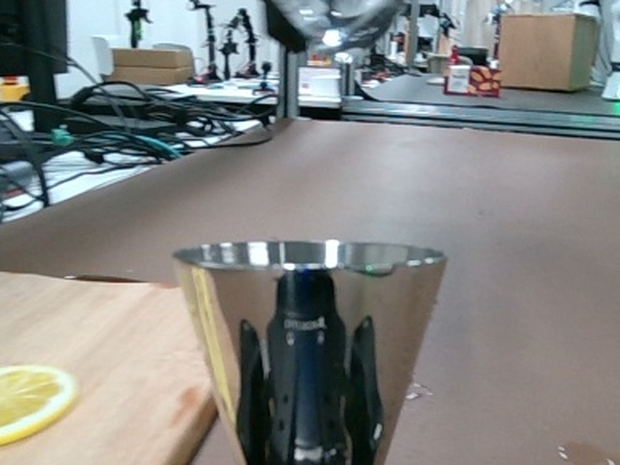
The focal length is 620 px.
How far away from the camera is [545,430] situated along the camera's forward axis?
0.922ft

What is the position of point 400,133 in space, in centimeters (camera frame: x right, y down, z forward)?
(18.4, -20.1, 125.0)

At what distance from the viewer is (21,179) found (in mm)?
710

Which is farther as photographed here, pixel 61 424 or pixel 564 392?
pixel 564 392

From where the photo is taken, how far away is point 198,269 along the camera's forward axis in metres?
0.102

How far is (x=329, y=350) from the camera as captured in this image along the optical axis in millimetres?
98

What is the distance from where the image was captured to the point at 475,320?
395 millimetres

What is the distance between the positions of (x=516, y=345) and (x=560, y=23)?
2567 mm

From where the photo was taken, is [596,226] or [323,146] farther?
[323,146]

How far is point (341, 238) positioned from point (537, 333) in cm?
21.8

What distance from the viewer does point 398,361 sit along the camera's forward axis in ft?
0.345

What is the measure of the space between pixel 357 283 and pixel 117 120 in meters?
1.012

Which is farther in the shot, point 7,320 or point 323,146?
point 323,146

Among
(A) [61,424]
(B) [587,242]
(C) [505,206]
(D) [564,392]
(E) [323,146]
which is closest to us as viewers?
(A) [61,424]

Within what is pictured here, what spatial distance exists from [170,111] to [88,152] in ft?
0.943

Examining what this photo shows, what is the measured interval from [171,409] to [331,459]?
183 mm

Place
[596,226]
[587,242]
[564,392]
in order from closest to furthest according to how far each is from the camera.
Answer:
[564,392]
[587,242]
[596,226]

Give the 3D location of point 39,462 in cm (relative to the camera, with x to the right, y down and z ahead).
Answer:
(-9.9, 8.5, 23.5)

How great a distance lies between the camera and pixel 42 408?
262 millimetres

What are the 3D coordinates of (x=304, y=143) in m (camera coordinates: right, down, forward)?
(-0.008, -0.157, 1.096)

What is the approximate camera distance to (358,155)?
0.984 meters

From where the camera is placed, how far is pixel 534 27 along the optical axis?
2624 mm

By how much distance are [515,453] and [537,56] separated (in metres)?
2.677
